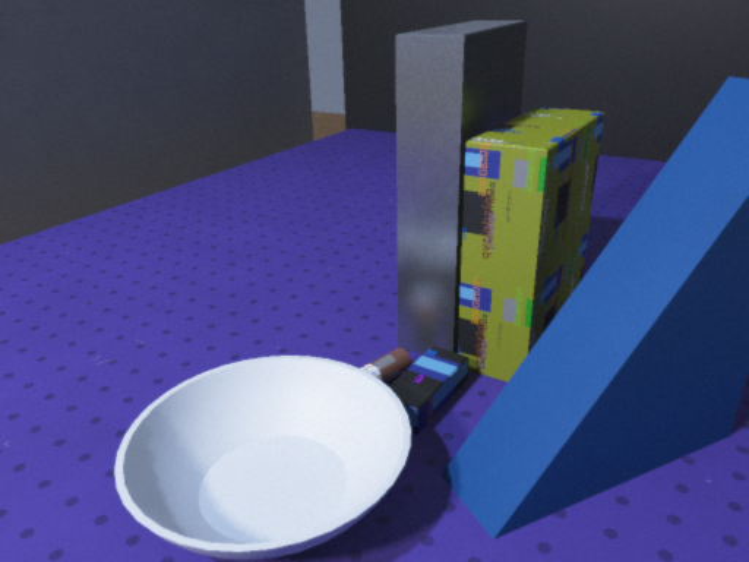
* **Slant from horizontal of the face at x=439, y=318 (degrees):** 90 degrees
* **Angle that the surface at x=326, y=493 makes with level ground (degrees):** 0 degrees
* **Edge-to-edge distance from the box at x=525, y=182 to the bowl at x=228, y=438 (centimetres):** 7 cm
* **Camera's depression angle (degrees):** 25 degrees
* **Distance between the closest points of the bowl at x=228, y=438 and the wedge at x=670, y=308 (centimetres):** 3 cm
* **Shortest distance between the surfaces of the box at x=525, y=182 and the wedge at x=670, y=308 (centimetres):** 4 cm
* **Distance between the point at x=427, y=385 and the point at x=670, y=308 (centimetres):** 13 cm
